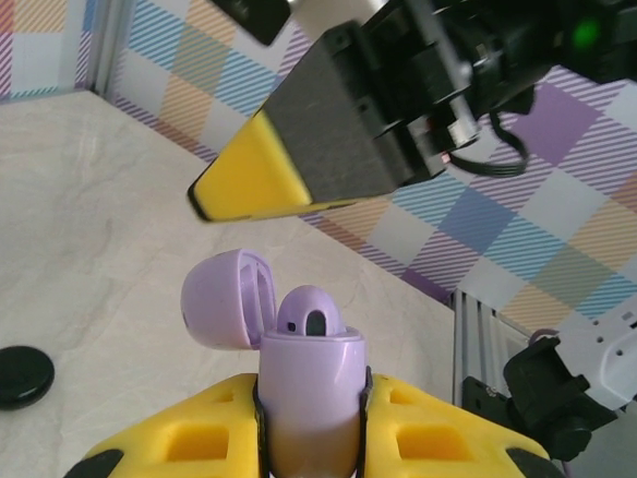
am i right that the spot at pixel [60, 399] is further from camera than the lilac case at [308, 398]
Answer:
yep
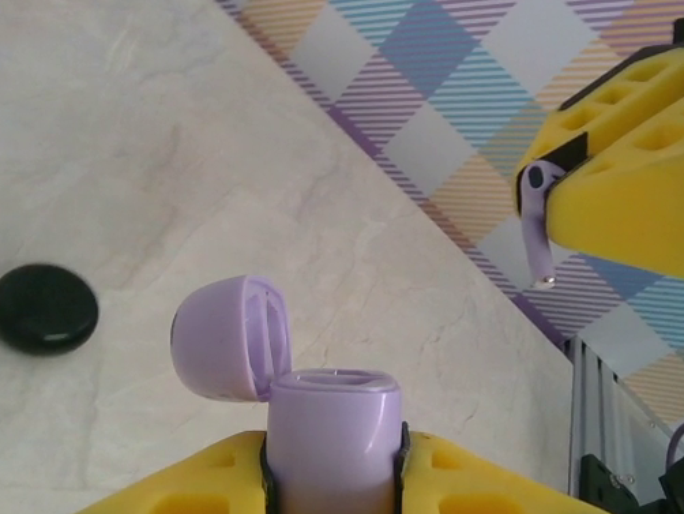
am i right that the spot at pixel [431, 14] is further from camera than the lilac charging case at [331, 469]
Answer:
yep
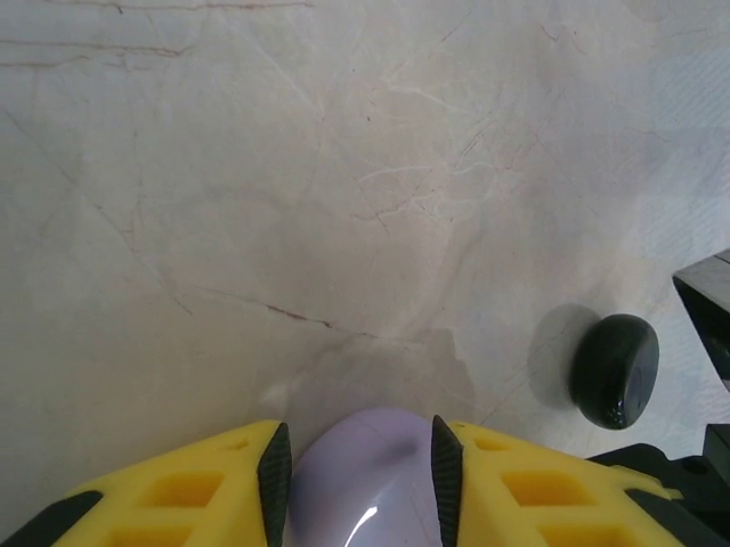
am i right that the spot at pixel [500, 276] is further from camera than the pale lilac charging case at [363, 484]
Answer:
yep
